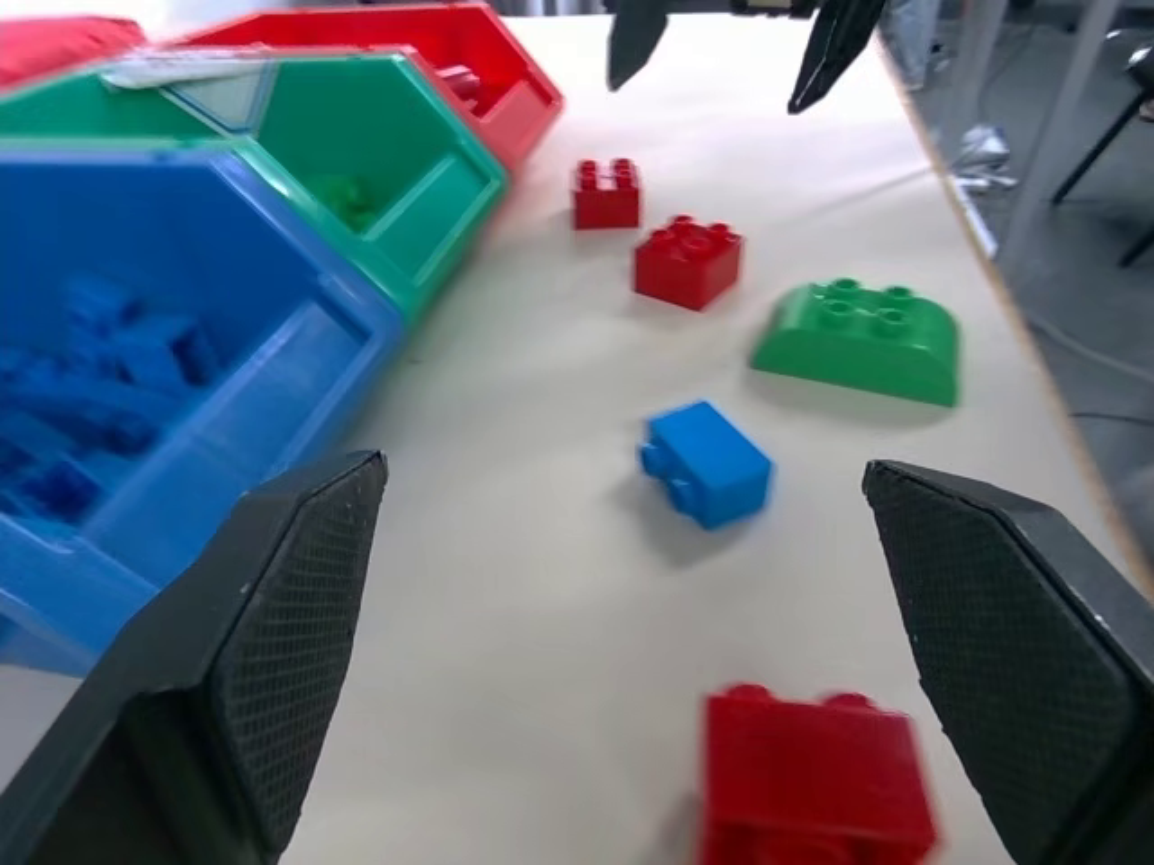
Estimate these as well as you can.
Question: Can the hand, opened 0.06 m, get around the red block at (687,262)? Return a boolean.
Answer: true

